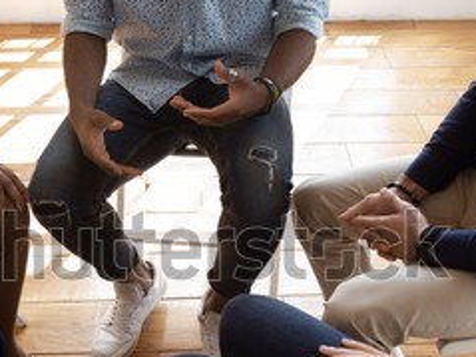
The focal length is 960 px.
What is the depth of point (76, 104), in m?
1.853
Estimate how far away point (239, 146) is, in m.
1.816
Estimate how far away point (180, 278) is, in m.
2.282
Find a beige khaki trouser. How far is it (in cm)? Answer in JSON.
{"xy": [417, 286], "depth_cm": 160.5}
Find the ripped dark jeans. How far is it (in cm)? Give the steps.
Position in the image: (144, 148)
Edges: (30, 186), (291, 182)
Size in the image = sqrt((291 - 30)^2 + (186 - 182)^2) = 261 px
Actual size ≈ 50.2 cm
Distance = focal length * actual size / size in the image = 960 * 50.2 / 261 = 184.6 cm
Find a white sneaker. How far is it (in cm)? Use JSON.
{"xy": [126, 320], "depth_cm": 208.7}
